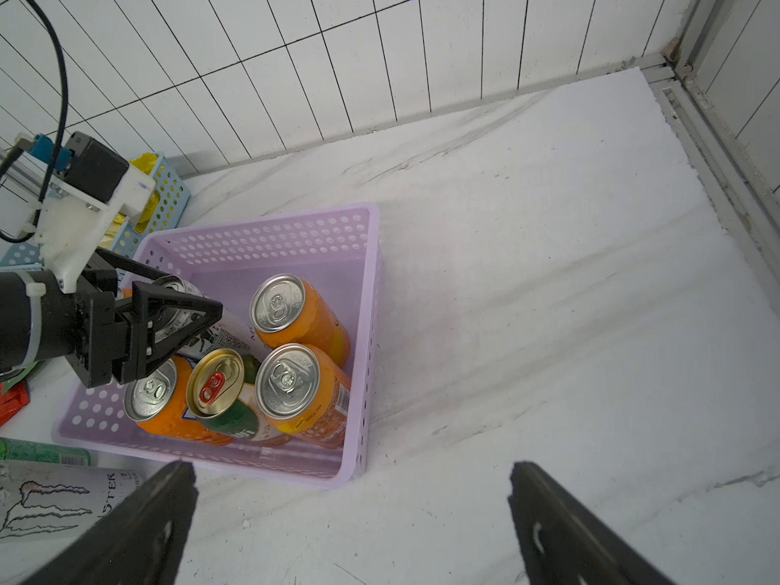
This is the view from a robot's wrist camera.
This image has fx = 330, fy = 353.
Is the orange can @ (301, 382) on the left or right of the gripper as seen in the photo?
left
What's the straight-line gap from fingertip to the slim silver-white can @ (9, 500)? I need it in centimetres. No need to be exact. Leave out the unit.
33
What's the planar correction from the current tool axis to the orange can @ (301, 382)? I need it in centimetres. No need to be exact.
left 4, down 8
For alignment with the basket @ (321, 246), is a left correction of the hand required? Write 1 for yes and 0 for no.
1
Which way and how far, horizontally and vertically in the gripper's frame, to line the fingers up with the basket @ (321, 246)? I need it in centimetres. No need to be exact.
left 4, down 5
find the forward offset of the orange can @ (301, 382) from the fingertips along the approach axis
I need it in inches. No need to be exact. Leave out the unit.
5
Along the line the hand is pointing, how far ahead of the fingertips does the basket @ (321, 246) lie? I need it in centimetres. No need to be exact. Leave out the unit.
34
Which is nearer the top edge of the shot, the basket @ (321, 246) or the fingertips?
the basket @ (321, 246)
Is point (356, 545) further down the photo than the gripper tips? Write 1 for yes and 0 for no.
1
